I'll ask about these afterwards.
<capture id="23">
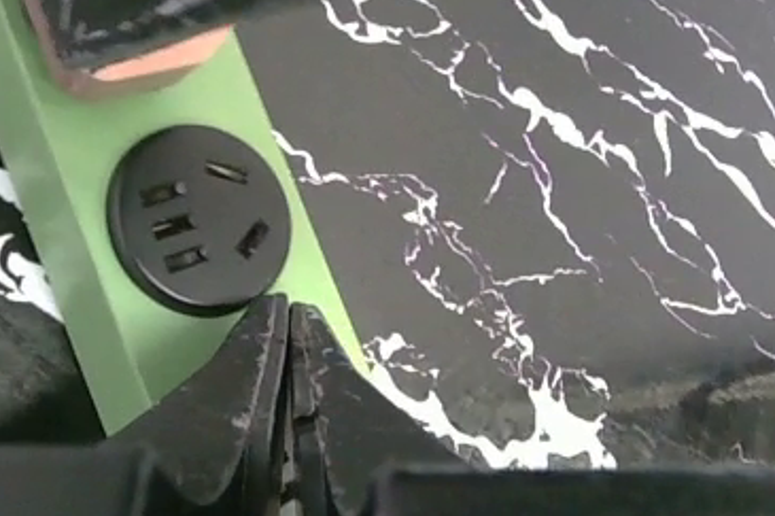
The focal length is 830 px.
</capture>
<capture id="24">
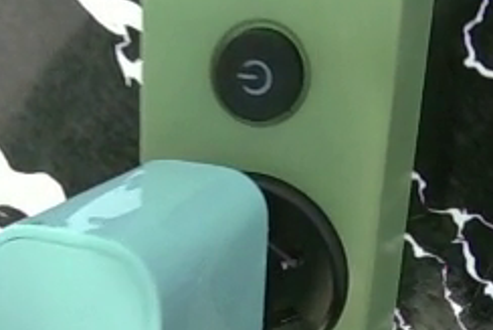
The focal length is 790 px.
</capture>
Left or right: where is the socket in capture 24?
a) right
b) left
a) right
